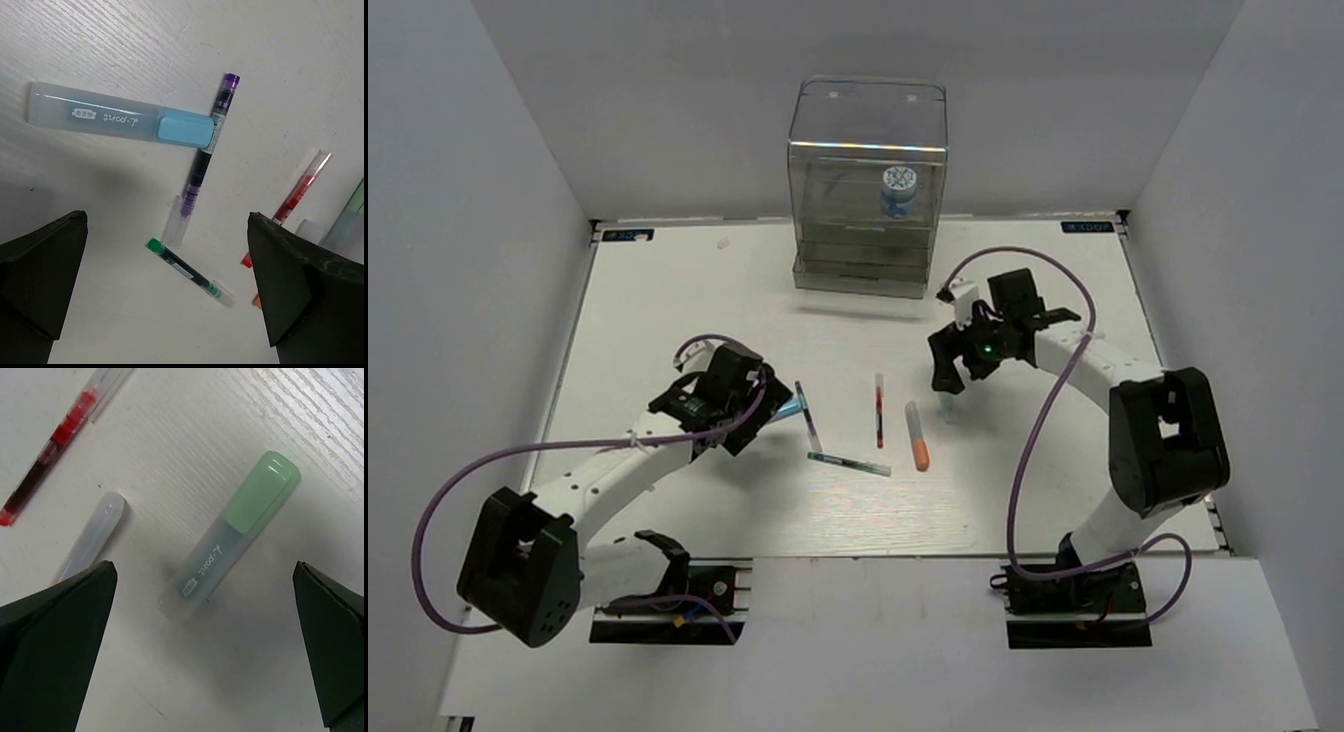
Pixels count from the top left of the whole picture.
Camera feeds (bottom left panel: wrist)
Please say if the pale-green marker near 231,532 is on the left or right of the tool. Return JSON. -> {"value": "right"}
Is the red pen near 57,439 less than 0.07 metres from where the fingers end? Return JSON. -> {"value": false}
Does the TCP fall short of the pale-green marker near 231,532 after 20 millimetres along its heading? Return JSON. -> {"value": true}
